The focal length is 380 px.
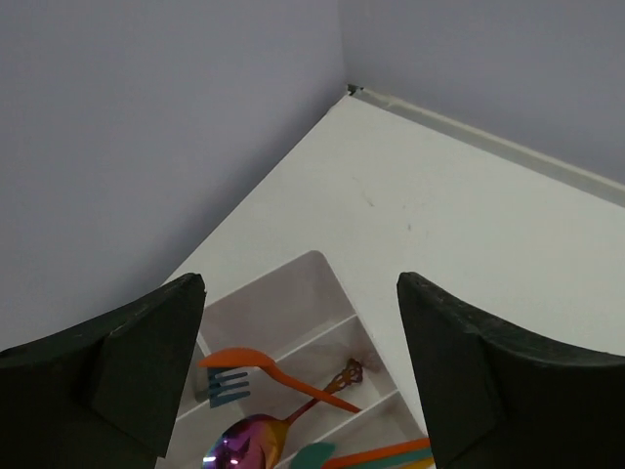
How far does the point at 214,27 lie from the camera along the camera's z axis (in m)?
0.35

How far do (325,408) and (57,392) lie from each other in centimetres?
28.4

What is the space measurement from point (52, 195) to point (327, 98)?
363mm

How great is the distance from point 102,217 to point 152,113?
10.6 cm

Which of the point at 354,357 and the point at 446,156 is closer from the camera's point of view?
the point at 354,357

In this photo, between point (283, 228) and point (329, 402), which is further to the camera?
point (283, 228)

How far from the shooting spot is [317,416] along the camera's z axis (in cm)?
32.0

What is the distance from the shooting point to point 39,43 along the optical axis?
252mm

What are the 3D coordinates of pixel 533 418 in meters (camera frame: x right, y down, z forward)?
(0.035, 0.029, 0.060)

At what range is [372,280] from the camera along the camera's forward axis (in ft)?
1.24

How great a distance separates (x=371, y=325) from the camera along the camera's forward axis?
1.165 feet

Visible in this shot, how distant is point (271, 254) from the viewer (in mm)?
410

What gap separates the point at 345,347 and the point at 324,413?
7.1 cm

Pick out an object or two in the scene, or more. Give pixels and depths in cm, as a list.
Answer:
- white translucent divided plastic tray [293, 283]: 27.3 cm

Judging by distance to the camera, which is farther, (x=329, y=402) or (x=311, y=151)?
(x=311, y=151)

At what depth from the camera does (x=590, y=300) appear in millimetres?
340

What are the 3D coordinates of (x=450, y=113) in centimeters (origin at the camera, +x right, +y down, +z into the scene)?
(17.2, -16.1, 48.4)

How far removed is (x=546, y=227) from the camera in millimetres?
382
